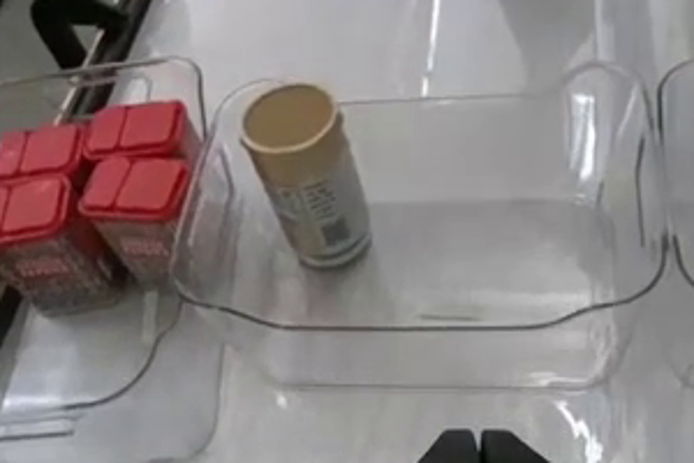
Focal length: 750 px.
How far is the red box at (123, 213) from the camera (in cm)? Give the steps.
Actual size ≈ 6.0 cm
Edge pixels: (82, 204), (177, 226)
Size in pixels = √((177 - 82)² + (226 - 204)²) = 98 px
Distance = focal length · actual size / size in pixels = 750 · 6.0 / 98 = 45.9 cm
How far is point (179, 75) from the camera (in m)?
0.64
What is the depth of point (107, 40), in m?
0.66
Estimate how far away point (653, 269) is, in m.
0.48
